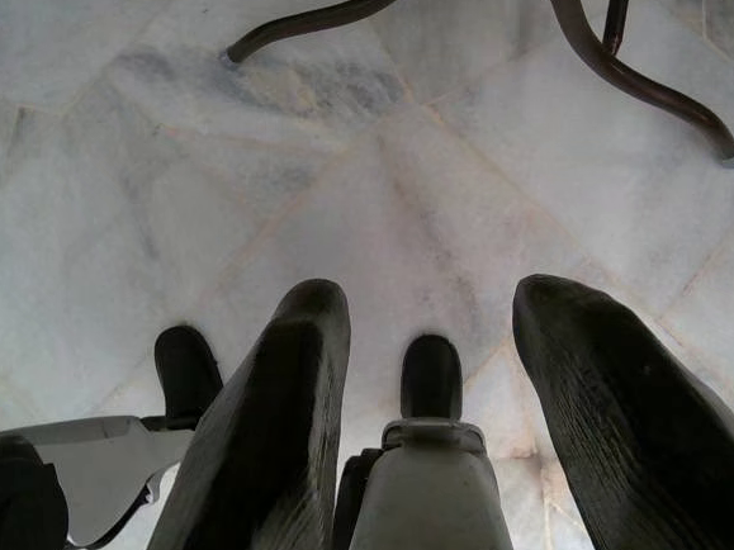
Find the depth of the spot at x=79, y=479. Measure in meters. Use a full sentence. The z-distance from the camera to the spot at x=79, y=479 is 0.379 m.
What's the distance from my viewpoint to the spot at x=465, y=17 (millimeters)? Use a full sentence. The estimated depth of the spot at x=465, y=17 from the camera is 640 mm.
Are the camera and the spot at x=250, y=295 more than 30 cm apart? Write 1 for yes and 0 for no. 1
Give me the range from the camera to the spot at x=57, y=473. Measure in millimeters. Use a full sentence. The distance between the lens and the spot at x=57, y=473 is 355 mm.
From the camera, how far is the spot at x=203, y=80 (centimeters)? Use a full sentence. Along the camera's viewing axis, the spot at x=203, y=80 is 67.7 cm out.
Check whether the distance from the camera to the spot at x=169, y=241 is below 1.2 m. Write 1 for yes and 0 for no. 1
